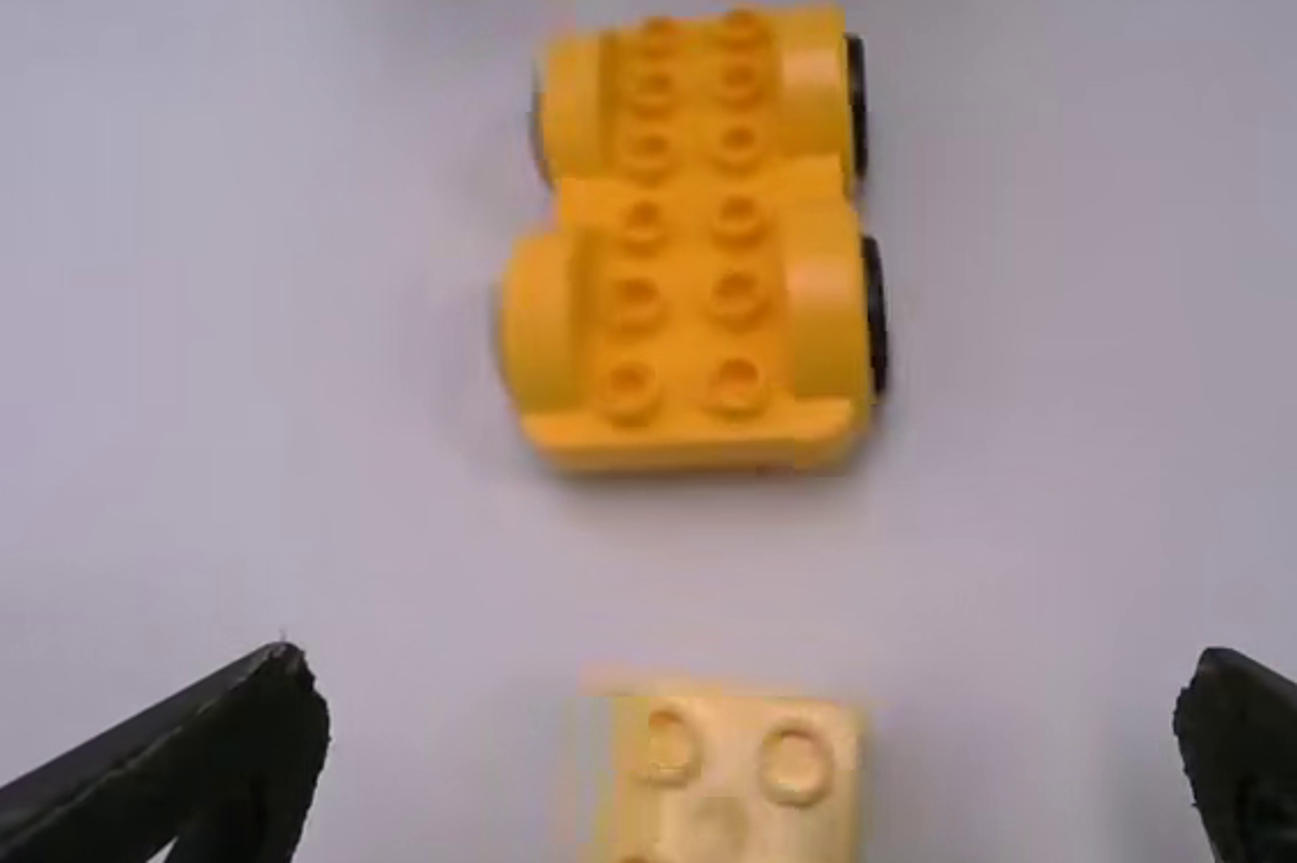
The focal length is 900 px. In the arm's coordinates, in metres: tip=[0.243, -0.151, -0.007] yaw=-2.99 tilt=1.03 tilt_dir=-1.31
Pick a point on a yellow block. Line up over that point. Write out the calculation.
Yellow block: at (727, 804)
Where the gripper would land: (770, 729)
Offset right in the image ≈ -0.005 m
Offset up in the image ≈ -0.008 m
Image right, in the arm's axes = (cos(yaw), sin(yaw)) = (cos(-2.99), sin(-2.99)) = (-0.989, -0.151)
Image up, in the arm's axes = (-sin(yaw), cos(yaw)) = (0.151, -0.989)
Move = offset right × image right + offset up × image up = -0.005 × (-0.989, -0.151) + (-0.008) × (0.151, -0.989) = (0.004, 0.009) m
New position = tip + move = (0.243, -0.151) + (0.004, 0.009) = (0.247, -0.142) m
Length of the move = √(0.004² + 0.009²) = 0.010 m
Lined up before moving (within 0.02 m)? 0.010 < 0.02, so yes
